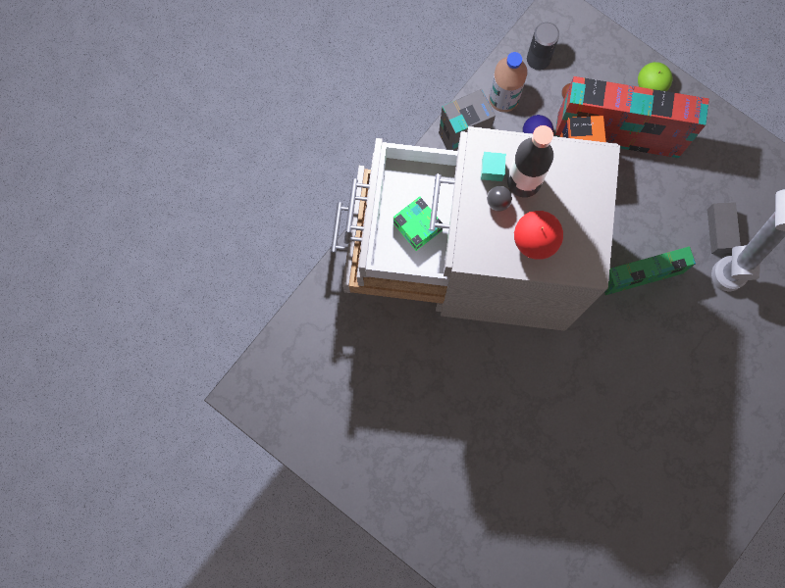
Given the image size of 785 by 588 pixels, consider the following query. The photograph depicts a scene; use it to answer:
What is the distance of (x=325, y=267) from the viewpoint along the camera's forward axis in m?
2.238

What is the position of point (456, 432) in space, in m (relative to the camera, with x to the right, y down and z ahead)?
(0.132, 0.285, 2.170)

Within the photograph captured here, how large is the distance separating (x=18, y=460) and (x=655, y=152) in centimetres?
199.1

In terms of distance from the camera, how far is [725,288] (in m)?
2.207

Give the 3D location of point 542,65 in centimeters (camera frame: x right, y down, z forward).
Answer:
(32.5, -49.8, 229.4)

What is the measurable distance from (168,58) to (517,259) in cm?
188.8

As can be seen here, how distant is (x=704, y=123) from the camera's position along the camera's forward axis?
2.086 m

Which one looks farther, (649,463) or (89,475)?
(89,475)

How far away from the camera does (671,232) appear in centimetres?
225.3

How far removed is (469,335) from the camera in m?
2.209

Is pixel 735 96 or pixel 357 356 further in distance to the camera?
pixel 735 96

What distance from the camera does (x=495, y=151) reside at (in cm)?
183.4

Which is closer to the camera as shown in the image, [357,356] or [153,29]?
[357,356]

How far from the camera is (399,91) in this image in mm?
3282

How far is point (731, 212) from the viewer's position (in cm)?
221.4

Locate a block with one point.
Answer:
(493, 166)

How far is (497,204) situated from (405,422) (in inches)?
23.36

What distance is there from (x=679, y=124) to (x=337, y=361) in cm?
84.3
